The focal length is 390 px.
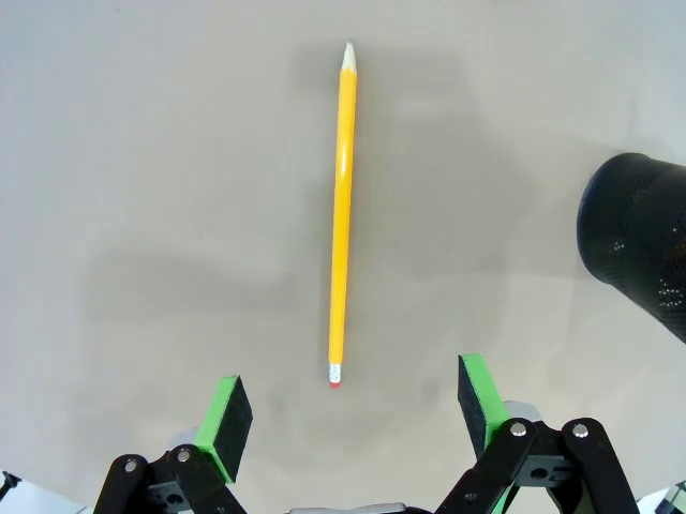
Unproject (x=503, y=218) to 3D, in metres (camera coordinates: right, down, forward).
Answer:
(0.083, -0.024, 0.190)

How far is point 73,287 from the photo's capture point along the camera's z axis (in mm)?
206

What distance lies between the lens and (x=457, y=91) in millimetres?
169

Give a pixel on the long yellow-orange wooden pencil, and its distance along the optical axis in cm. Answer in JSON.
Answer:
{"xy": [343, 214], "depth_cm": 18.5}

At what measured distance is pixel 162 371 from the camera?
0.741 ft

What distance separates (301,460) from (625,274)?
23.5 cm

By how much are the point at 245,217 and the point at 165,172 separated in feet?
0.16

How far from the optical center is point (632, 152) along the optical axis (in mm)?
174

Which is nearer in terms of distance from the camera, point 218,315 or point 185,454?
point 185,454

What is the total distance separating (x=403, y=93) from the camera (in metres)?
0.17

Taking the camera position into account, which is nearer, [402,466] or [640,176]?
[640,176]

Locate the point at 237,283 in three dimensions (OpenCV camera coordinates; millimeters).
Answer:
(-58, 10, 204)

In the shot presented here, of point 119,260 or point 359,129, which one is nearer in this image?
point 359,129

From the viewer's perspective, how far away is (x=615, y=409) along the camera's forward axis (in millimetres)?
239

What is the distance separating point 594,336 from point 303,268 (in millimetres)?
191

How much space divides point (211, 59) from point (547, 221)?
7.56 inches

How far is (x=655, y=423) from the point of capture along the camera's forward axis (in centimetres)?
24.9

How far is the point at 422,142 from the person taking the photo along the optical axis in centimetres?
17.8
